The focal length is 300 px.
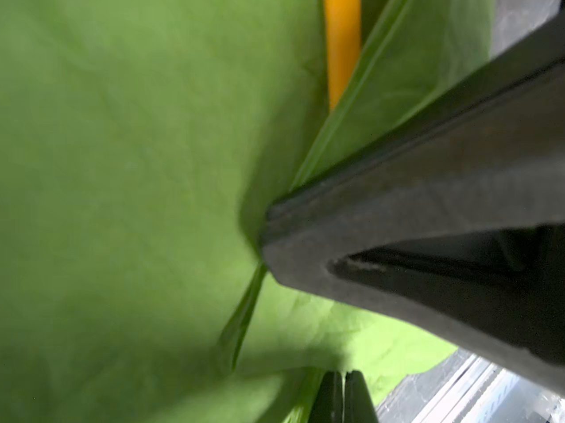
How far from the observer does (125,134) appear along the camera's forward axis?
5.3 cm

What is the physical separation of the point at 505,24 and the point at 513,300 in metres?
0.091

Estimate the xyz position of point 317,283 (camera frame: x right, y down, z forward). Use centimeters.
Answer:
(0.8, 1.5, 6.6)

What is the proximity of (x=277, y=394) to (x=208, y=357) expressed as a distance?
0.027 meters

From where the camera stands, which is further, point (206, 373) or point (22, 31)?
point (206, 373)

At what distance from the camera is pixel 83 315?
5.9 centimetres

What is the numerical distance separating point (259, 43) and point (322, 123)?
0.064ft

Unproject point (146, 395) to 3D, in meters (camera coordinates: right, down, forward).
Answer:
(-0.028, 0.037, 0.069)

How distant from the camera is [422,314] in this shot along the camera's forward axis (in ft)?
0.195

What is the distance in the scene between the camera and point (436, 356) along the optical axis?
11.1cm

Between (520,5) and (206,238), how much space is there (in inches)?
4.99

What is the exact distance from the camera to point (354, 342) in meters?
0.090

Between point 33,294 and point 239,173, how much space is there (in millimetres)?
37

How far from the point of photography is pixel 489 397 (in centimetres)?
22.0

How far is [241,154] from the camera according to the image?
6.3 centimetres

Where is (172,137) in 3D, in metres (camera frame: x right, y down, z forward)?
(-0.018, -0.012, 0.057)

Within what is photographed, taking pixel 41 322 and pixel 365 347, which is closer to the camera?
pixel 41 322

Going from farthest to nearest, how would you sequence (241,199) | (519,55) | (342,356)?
1. (342,356)
2. (241,199)
3. (519,55)

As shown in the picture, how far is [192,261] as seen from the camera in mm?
65

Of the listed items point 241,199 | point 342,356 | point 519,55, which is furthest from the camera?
point 342,356

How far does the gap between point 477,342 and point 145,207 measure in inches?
2.74

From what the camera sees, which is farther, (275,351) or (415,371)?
(415,371)

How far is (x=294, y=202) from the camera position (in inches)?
2.47
